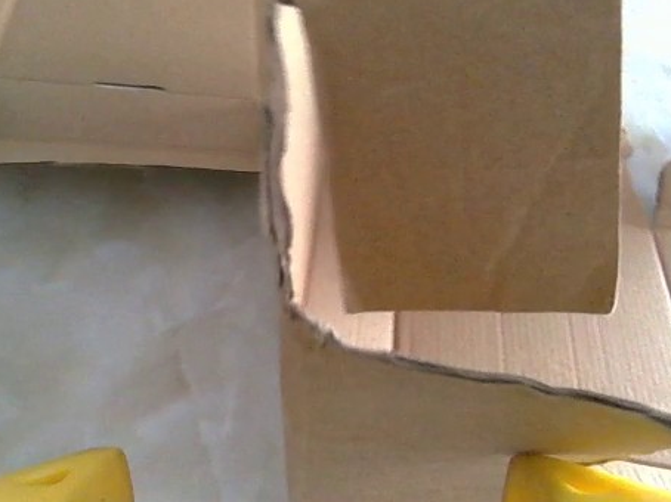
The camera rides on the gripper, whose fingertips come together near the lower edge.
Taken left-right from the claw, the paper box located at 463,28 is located 2.0 centimeters right.
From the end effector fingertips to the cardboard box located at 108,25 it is 35.1 centimeters.
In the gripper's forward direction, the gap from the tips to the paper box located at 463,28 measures 2.1 centimeters.
